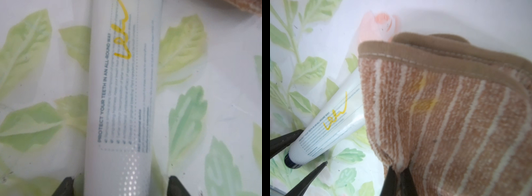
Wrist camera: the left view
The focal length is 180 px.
end effector to the toothpaste tube at pixel (123, 83) axial (millimeters): 24
end effector aim correction toward the toothpaste tube at pixel (123, 83) (millimeters): 0 left; 46 up
